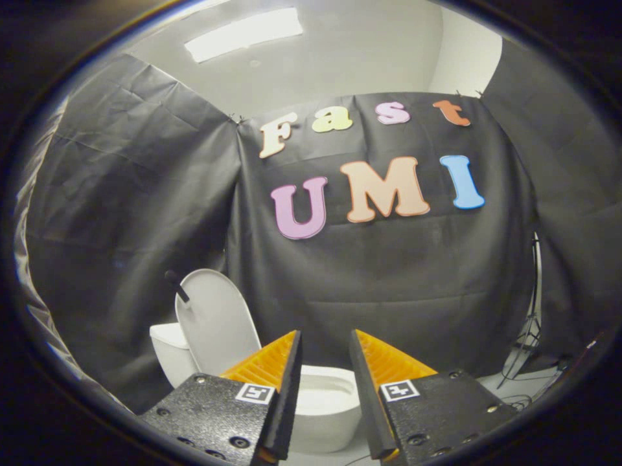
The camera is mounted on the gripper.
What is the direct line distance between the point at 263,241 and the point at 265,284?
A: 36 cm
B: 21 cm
B
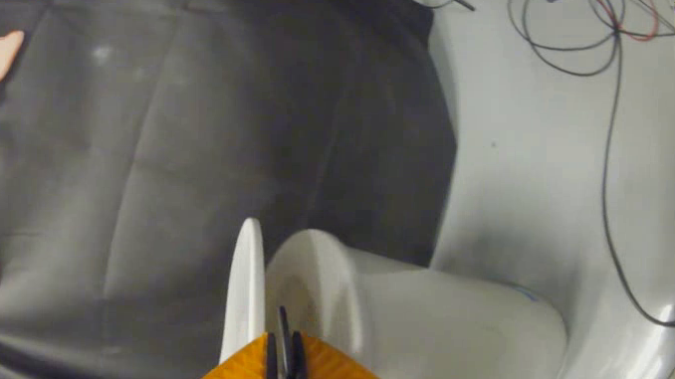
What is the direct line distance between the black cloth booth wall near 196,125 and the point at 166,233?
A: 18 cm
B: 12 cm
A
